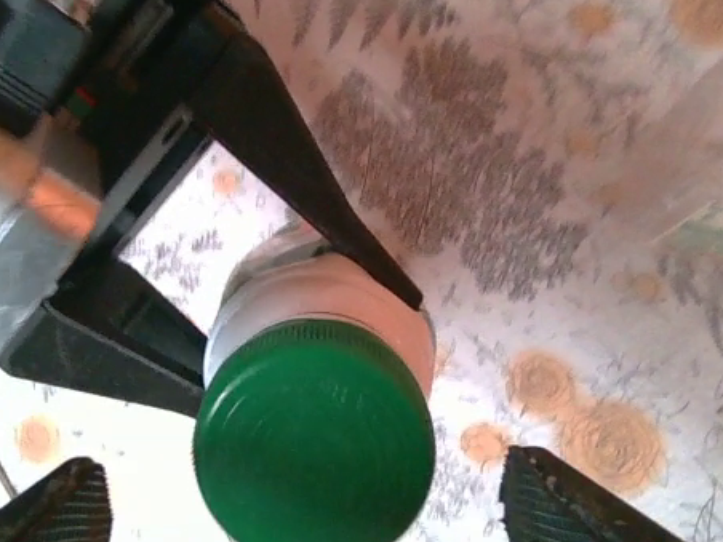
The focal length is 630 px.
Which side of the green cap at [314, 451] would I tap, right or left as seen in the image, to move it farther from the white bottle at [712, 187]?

Right

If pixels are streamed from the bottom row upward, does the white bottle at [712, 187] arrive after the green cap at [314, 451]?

Yes

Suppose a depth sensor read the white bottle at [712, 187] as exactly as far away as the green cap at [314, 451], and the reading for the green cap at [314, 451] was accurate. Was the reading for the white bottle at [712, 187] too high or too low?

Too low

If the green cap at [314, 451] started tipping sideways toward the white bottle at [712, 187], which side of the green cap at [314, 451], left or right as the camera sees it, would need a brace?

Right

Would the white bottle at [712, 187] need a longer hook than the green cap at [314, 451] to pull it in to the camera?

Yes

